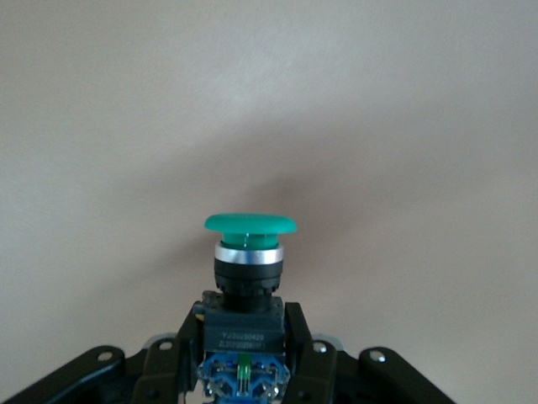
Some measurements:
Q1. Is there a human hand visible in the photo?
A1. No

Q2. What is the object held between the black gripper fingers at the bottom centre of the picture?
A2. A push-button switch

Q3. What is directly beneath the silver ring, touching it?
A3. A black collar

Q4. how big is the green cap @ [249, 224] lengthwise
(in metres)
A4. 0.03 m

Q5. Depth reading at the green cap @ [249, 224], in metres?
A5. 0.13 m

